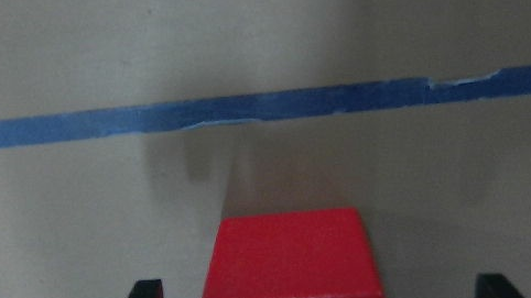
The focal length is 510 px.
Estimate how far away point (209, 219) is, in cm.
18.3
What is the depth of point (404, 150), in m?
0.17
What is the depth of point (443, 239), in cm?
18.4
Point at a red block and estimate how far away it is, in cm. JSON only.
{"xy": [293, 295], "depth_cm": 14.1}
